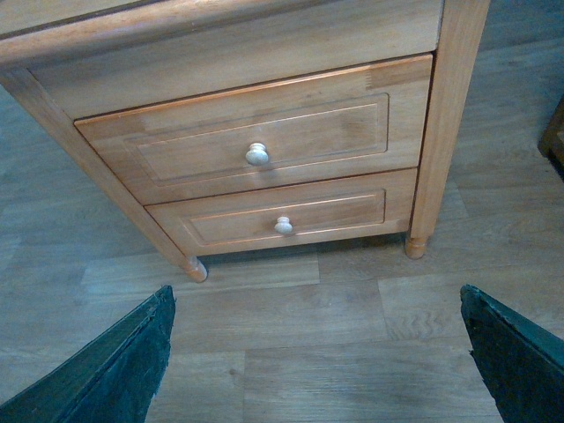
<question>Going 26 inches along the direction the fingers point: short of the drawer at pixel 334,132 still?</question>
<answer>no</answer>
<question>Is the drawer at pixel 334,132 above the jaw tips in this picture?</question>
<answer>yes</answer>
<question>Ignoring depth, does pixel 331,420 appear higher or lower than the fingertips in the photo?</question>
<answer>lower</answer>
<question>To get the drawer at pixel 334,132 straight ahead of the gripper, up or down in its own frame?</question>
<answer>down</answer>
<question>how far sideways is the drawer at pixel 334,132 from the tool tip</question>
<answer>1.8 inches to the right</answer>
